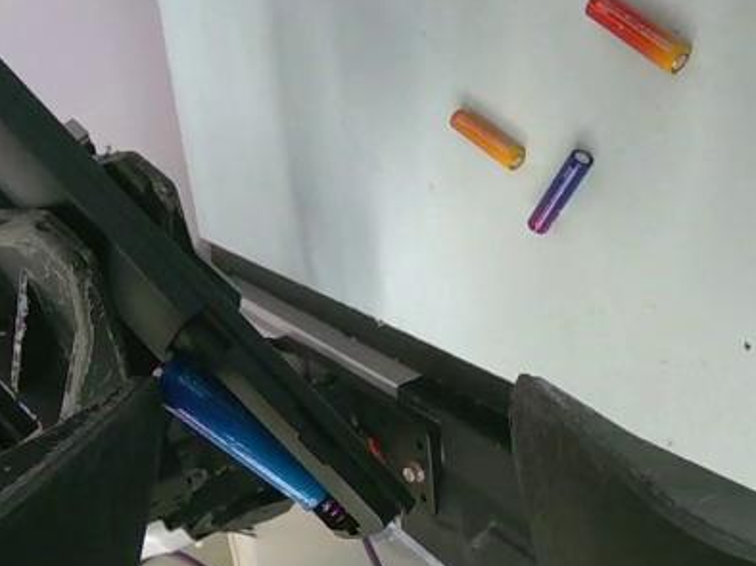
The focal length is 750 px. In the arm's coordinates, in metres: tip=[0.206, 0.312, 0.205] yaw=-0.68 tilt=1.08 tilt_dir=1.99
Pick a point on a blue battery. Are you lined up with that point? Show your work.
Blue battery: at (200, 403)
Spot straight below the gripper: (336, 388)
Offset right in the image ≈ -0.018 m
Offset up in the image ≈ -0.005 m
Image right, in the arm's axes = (cos(yaw), sin(yaw)) = (cos(-0.68), sin(-0.68)) = (0.778, -0.629)
Image up, in the arm's axes = (-sin(yaw), cos(yaw)) = (0.629, 0.778)
Move = offset right * image right + offset up * image up = -0.018 * (0.778, -0.629) + (-0.005) * (0.629, 0.778) = (-0.017, 0.007) m
Target = tip + move = (0.206, 0.312) + (-0.017, 0.007) = (0.189, 0.319) m
Length of the move = sqrt((-0.017)^2 + 0.007^2) = 0.018 m
Lined up (within 0.02 m)? 0.018 < 0.02, so yes
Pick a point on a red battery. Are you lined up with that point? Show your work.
Red battery: at (622, 20)
Spot straight below the gripper: (336, 388)
Offset right in the image ≈ -0.086 m, after correcting for the viewing angle (in raw pixels, the point is right of the landing spot)
Offset up in the image ≈ 0.050 m
Image right, in the arm's axes = (cos(yaw), sin(yaw)) = (cos(-0.68), sin(-0.68)) = (0.778, -0.629)
Image up, in the arm's axes = (-sin(yaw), cos(yaw)) = (0.629, 0.778)
Move = offset right * image right + offset up * image up = -0.086 * (0.778, -0.629) + 0.050 * (0.629, 0.778) = (-0.035, 0.093) m
Target = tip + move = (0.206, 0.312) + (-0.035, 0.093) = (0.171, 0.405) m
Length of the move = sqrt((-0.035)^2 + 0.093^2) = 0.099 m
Lined up (within 0.02 m)? 0.099 >= 0.02, so no
